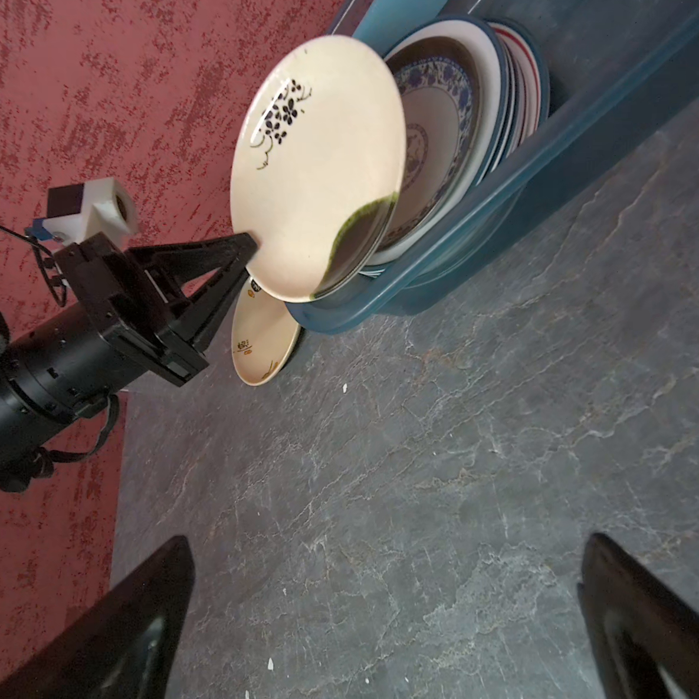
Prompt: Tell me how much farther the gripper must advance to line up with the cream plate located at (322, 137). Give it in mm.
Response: Estimated 219 millimetres.

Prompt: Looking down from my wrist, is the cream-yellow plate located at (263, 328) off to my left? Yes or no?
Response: yes

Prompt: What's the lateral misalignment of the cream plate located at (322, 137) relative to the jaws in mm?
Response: Approximately 34 millimetres left.

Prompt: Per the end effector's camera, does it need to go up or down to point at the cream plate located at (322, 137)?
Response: Camera frame says up.

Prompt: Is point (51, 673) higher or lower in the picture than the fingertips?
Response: In the picture, point (51, 673) appears lower than the fingertips.

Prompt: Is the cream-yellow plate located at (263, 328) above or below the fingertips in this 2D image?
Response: In the 2D image, the cream-yellow plate located at (263, 328) is above the fingertips.

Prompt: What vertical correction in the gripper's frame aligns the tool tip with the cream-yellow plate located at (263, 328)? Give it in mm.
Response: Move 122 millimetres down.

